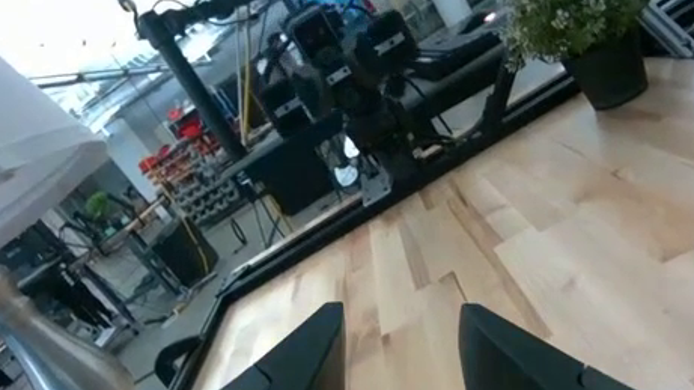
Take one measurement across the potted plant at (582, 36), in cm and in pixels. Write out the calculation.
Actual size ~ 14.7 cm
Edge pixels: (503, 36), (639, 36)
Size in pixels = 639 - 503 = 136 px
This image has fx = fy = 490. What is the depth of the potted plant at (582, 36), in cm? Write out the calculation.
Depth = focal length * actual size / size in pixels = 490 * 14.7 / 136 = 53.0 cm
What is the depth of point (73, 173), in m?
0.41
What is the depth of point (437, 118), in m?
0.99
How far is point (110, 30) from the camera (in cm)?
432.2
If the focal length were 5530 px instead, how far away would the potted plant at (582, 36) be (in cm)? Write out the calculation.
Depth = focal length * actual size / size in pixels = 5530 * 14.7 / 136 = 597.7 cm
